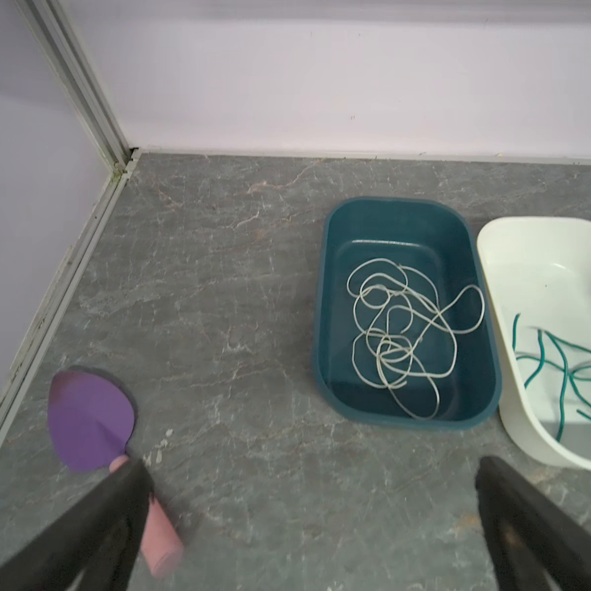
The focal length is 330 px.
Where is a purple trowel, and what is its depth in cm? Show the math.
Location: (91, 419)
Edges: (47, 417), (133, 427)
Apparent span = sqrt((133 - 47)^2 + (427 - 417)^2) = 87 px
Physical span: about 8.3 cm
Depth = focal length * physical span / apparent span = 330 * 8.3 / 87 = 31.5 cm
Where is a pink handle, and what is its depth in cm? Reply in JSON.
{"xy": [163, 548], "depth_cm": 25.3}
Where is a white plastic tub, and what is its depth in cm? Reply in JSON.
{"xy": [564, 274], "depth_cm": 41.0}
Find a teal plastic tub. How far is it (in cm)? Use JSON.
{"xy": [416, 232], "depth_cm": 42.1}
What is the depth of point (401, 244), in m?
0.434
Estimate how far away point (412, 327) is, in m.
0.378
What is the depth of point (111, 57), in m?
0.474
